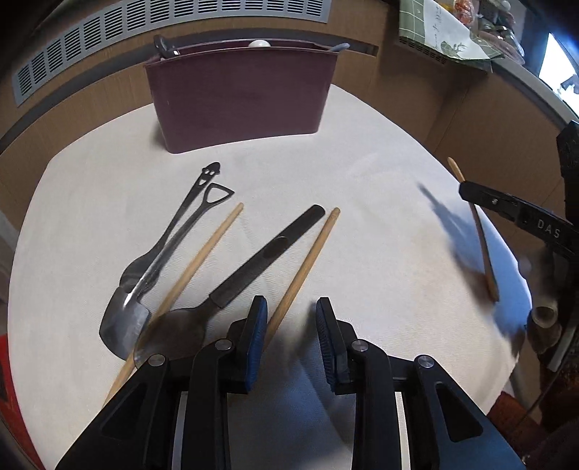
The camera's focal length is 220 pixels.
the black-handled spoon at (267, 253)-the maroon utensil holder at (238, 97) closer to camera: The black-handled spoon.
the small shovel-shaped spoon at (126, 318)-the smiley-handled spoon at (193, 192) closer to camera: The small shovel-shaped spoon.
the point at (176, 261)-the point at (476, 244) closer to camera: The point at (176, 261).
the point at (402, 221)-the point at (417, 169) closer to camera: The point at (402, 221).
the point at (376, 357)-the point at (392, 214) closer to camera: The point at (376, 357).
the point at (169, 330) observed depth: 11 cm.
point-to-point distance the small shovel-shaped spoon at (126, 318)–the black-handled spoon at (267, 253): 11 cm.
